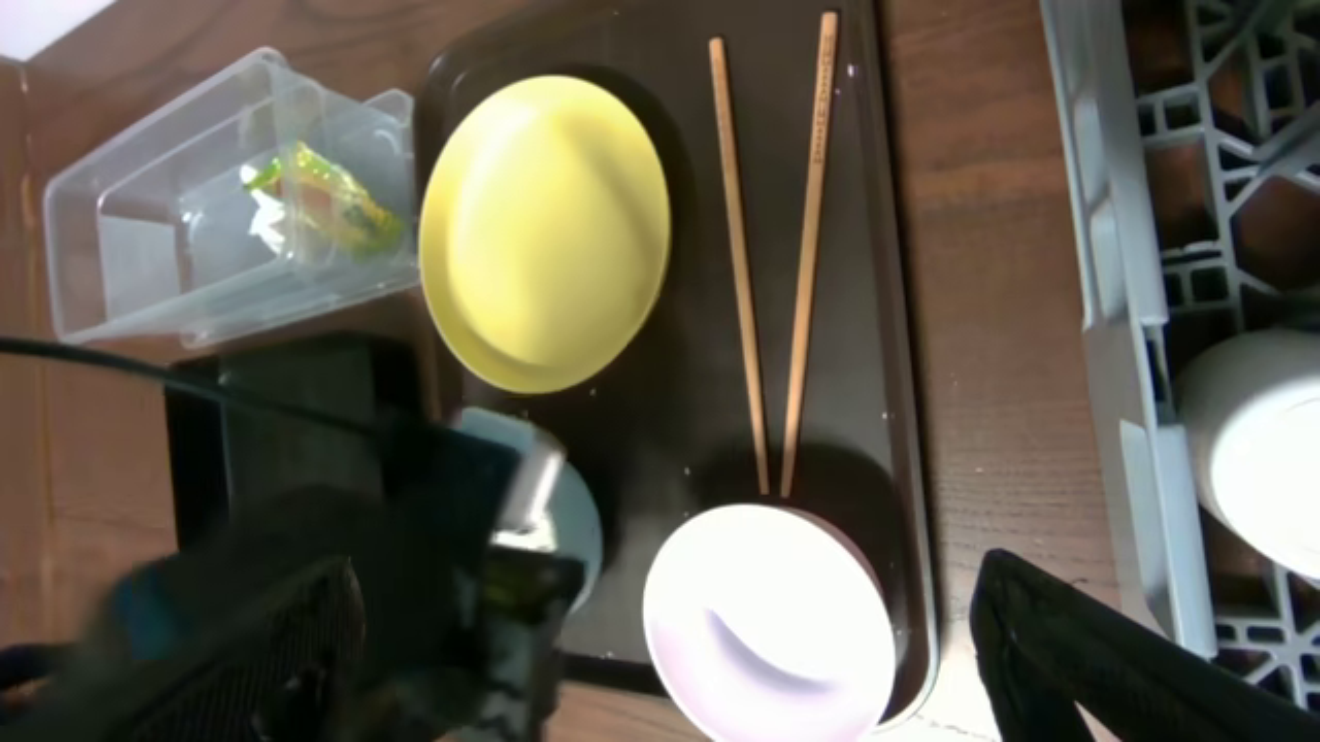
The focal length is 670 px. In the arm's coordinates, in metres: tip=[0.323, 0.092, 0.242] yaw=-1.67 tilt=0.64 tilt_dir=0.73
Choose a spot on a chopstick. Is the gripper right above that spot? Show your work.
Chopstick: pixel (716, 42)
Going straight down, the gripper lands at: (914, 439)
Gap right in the picture ≈ -0.098 m
Gap up in the picture ≈ 0.203 m
Picture right, in the arm's axes = (cos(yaw), sin(yaw)) = (cos(-1.67), sin(-1.67)) = (-0.099, -0.995)
Picture up, in the arm's axes = (-sin(yaw), cos(yaw)) = (0.995, -0.099)
Move = gap right × picture right + gap up × picture up = -0.098 × (-0.099, -0.995) + 0.203 × (0.995, -0.099) = (0.212, 0.077) m
Target = tip + move = (0.323, 0.092) + (0.212, 0.077) = (0.535, 0.169) m
Length of the move = √(0.212² + 0.077²) = 0.226 m
Lined up (within 0.02 m)? 0.226 ≥ 0.02, so no
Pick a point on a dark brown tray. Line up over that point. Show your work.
Dark brown tray: pixel (652, 429)
Going straight down, the gripper lands at: (914, 439)
Gap right in the picture ≈ -0.139 m
Gap up in the picture ≈ -0.003 m
Picture right, in the arm's axes = (cos(yaw), sin(yaw)) = (cos(-1.67), sin(-1.67)) = (-0.099, -0.995)
Picture up, in the arm's axes = (-sin(yaw), cos(yaw)) = (0.995, -0.099)
Move = gap right × picture right + gap up × picture up = -0.139 × (-0.099, -0.995) + (-0.003) × (0.995, -0.099) = (0.011, 0.139) m
Target = tip + move = (0.323, 0.092) + (0.011, 0.139) = (0.334, 0.231) m
Length of the move = √(0.011² + 0.139²) = 0.139 m
Lined up to begin with (within 0.02 m)? 0.139 ≥ 0.02, so no
